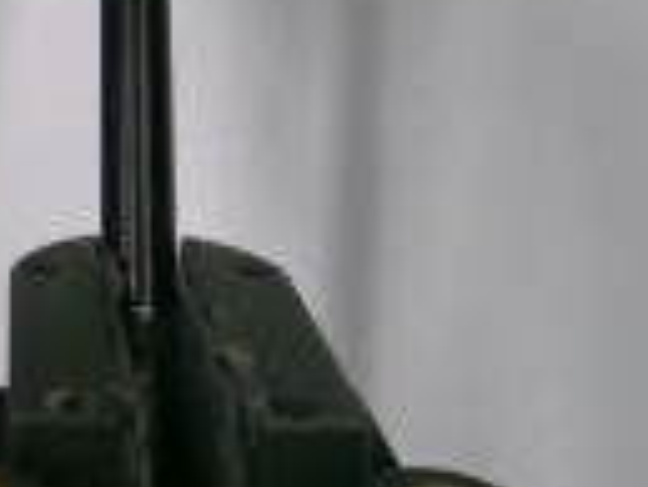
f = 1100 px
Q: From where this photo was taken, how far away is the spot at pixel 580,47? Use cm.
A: 23.2 cm
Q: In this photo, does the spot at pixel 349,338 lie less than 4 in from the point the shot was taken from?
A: No
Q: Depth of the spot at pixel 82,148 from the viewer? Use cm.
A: 21.0 cm
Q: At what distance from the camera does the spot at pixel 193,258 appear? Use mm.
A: 98 mm
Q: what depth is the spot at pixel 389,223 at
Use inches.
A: 8.4 in
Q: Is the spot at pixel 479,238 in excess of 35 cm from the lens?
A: No
